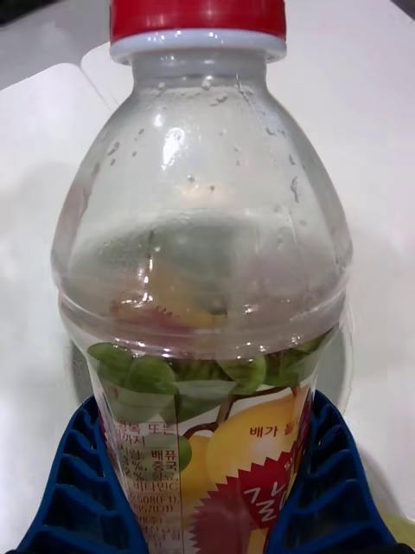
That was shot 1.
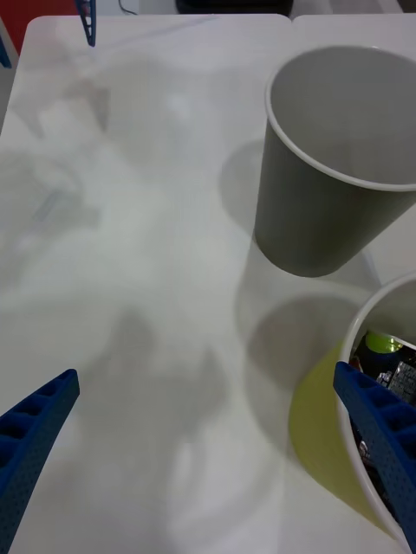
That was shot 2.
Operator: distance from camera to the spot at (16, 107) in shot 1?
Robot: approximately 598 millimeters
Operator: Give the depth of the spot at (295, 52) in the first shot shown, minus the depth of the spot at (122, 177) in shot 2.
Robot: 89 millimeters
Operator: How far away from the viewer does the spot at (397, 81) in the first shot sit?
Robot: approximately 622 millimeters
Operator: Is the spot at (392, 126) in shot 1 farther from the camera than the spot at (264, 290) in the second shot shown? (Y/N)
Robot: Y
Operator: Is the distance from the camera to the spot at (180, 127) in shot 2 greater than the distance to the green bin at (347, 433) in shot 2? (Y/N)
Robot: Y
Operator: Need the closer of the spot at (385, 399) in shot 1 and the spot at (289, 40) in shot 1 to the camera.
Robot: the spot at (385, 399) in shot 1
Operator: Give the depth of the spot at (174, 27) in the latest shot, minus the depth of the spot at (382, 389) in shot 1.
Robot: 298 millimeters
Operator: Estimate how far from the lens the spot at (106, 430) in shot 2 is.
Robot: approximately 396 millimeters
